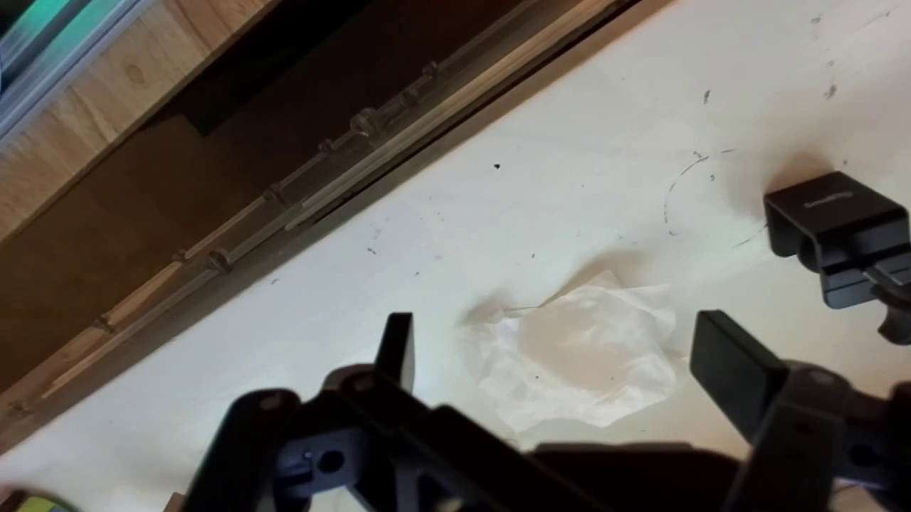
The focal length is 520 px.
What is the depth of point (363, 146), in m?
0.510
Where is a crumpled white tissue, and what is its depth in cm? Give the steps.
Position in the image: (584, 349)
Endpoints: (484, 392), (674, 323)
Size in the image = sqrt((674 - 484)^2 + (392 - 323)^2) = 202 px
True size: about 15.2 cm
Distance from the camera = focal length * true size / size in the image = 520 * 15.2 / 202 = 39.1 cm
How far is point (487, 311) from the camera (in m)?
0.413
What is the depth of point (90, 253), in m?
1.466
